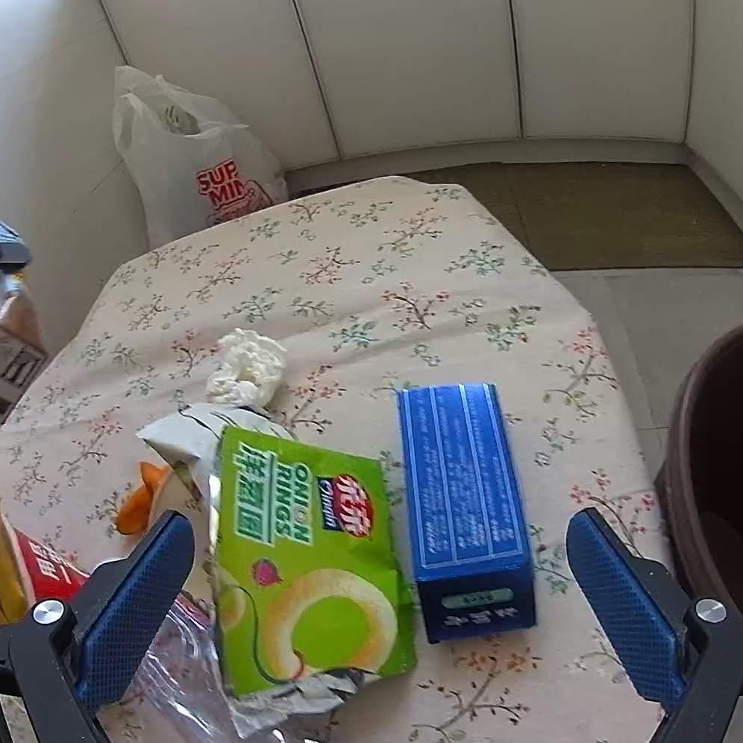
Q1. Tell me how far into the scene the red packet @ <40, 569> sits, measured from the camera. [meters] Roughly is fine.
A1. About 0.20 m

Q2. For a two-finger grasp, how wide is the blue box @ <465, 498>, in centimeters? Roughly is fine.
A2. About 6 cm

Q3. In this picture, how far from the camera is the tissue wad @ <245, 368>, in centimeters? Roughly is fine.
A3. About 34 cm

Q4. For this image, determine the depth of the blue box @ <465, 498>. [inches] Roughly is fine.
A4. About 9 in

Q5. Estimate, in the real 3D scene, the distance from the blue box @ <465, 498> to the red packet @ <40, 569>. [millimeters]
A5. About 248 mm

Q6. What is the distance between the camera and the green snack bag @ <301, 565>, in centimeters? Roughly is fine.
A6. About 20 cm

